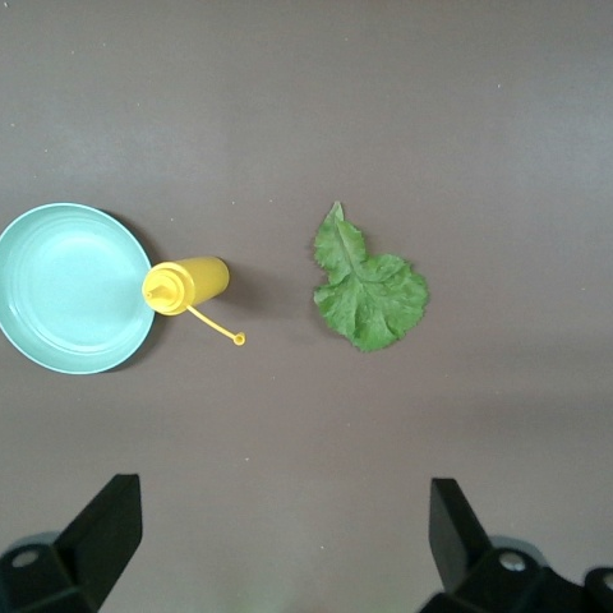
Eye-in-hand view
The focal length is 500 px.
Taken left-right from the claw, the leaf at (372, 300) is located 71 mm to the right.
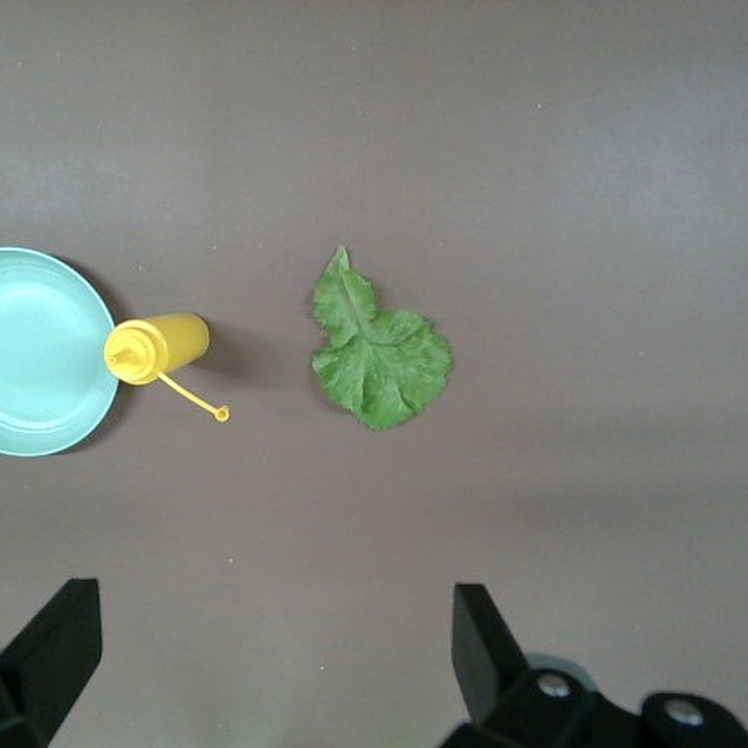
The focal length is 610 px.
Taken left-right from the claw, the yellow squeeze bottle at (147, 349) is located 111 mm to the left.
